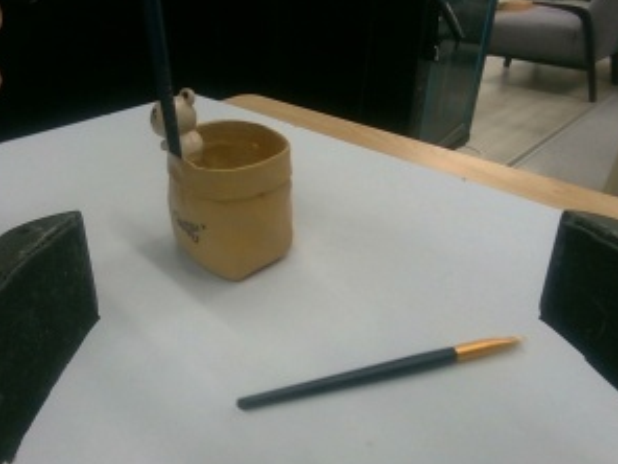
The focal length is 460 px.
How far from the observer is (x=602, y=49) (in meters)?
3.02

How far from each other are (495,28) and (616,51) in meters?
0.82

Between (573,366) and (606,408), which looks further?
(573,366)

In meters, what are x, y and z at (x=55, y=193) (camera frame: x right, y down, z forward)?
(-0.218, -0.033, 0.378)

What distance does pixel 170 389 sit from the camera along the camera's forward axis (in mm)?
212

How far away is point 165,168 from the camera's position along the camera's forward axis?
16.55 inches

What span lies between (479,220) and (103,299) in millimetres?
269

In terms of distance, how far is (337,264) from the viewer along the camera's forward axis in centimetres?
29.9

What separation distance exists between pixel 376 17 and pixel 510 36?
7.010ft

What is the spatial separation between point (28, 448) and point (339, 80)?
142.0cm

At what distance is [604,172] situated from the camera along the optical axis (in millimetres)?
2060

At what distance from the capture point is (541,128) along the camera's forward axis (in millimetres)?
2533

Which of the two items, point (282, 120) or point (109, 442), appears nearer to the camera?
point (109, 442)

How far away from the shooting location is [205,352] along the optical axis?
233 millimetres

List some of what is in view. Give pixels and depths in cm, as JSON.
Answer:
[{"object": "small tan cup", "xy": [230, 201], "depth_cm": 25.0}]

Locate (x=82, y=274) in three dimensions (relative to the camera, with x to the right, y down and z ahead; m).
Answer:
(-0.043, 0.008, 0.083)

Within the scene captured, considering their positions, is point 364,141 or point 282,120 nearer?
point 364,141

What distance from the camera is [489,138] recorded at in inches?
94.08
